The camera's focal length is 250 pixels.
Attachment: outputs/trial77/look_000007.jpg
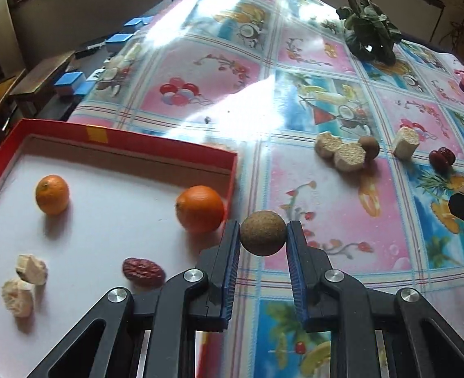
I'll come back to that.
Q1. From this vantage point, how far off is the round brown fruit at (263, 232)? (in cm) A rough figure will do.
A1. 11

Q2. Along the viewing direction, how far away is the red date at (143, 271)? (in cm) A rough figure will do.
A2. 15

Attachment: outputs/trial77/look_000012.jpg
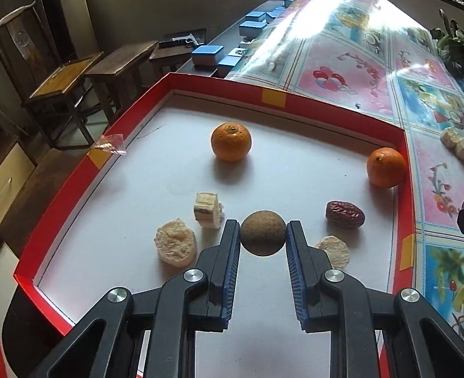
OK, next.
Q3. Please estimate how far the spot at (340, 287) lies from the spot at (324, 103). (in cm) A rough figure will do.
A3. 19

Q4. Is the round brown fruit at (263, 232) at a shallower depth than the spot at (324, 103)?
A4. yes

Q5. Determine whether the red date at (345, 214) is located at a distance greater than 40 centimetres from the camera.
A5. no

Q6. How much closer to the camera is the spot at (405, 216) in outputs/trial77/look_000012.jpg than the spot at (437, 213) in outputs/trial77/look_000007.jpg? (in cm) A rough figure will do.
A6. 4

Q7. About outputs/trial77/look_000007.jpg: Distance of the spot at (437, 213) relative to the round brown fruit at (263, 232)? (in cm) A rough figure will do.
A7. 21

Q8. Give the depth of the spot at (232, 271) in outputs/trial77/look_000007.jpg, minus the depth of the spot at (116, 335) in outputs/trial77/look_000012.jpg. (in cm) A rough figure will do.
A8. 3

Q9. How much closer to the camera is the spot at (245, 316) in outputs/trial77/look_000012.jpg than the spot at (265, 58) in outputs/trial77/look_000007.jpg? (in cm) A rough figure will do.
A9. 18

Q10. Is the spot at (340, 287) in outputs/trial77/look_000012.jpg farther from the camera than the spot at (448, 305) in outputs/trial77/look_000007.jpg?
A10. no

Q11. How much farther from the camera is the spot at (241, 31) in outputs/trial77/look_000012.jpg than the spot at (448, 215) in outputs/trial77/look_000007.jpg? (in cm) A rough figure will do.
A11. 17

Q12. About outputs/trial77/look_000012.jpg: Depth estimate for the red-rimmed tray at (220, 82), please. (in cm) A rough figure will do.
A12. 25

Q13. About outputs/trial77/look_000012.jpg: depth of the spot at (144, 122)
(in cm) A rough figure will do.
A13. 25

